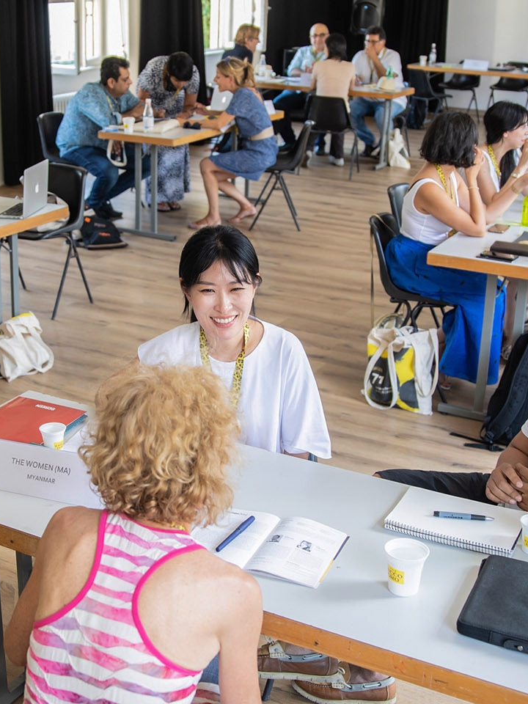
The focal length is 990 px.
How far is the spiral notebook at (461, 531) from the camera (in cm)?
197.9
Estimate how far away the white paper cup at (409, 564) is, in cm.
176.5
